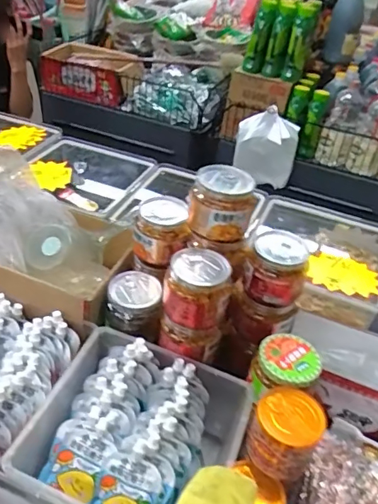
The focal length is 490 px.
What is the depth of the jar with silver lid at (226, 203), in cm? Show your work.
Edge pixels: (223, 164), (223, 242)
Actual size ≈ 13.4 cm
Size in the image = 242 - 164 = 78 px
Distance = focal length * actual size / size in the image = 490 * 13.4 / 78 = 84.2 cm
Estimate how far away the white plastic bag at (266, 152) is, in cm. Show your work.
Edge pixels: (274, 104), (257, 184)
Actual size ≈ 28.4 cm
Size in the image = sqrt((274 - 257)^2 + (184 - 104)^2) = 82 px
Distance = focal length * actual size / size in the image = 490 * 28.4 / 82 = 169.7 cm
